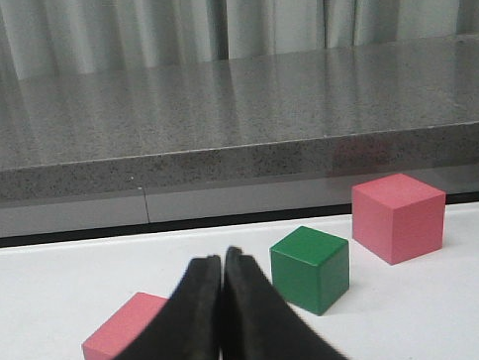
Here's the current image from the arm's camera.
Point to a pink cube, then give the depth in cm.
column 123, row 332, 32.3 centimeters
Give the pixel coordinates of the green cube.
column 310, row 270
